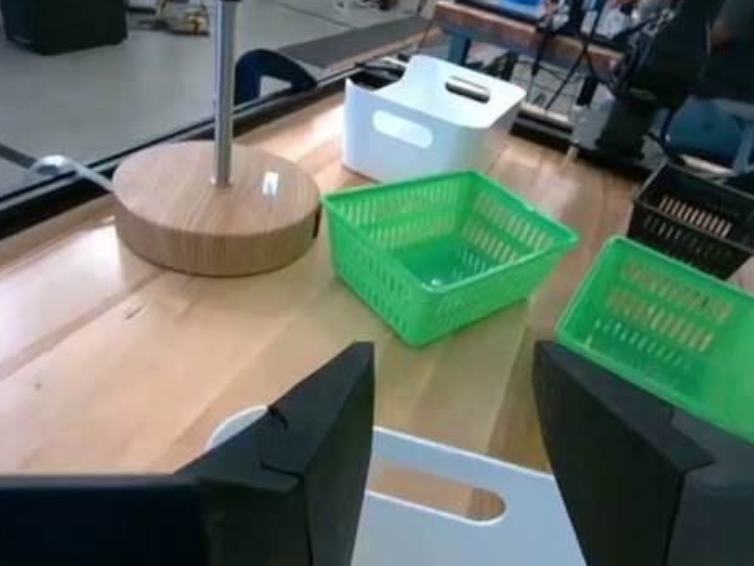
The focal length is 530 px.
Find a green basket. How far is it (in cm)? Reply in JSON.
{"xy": [447, 247], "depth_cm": 43.9}
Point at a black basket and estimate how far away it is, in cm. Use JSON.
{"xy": [723, 213], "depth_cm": 55.9}
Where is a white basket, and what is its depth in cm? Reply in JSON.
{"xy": [421, 131], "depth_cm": 46.7}
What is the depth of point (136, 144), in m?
0.429
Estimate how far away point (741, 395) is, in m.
0.303
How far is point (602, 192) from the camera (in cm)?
62.6
